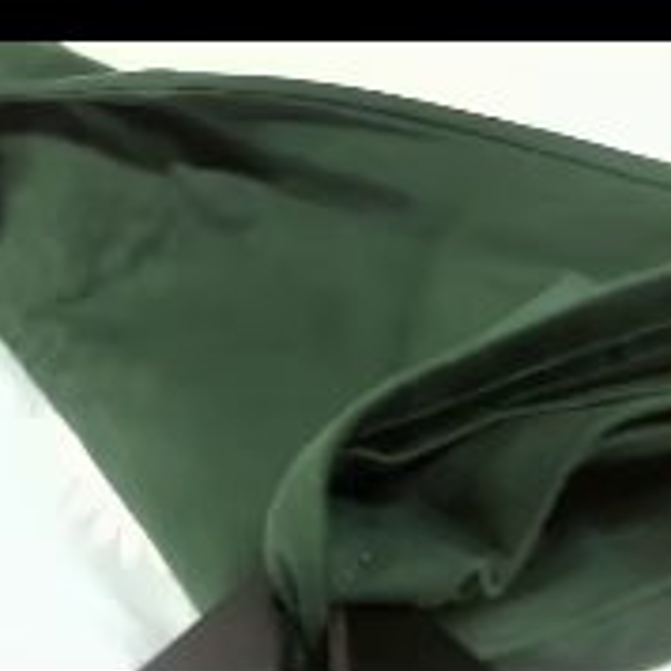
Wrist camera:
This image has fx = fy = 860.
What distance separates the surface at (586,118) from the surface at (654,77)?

Estimated: 2.8 cm.

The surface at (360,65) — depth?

About 39.6 cm.

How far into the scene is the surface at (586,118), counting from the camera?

Maybe 36.4 cm.

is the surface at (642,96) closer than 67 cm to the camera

Yes.

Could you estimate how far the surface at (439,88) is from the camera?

38.5 cm or so.

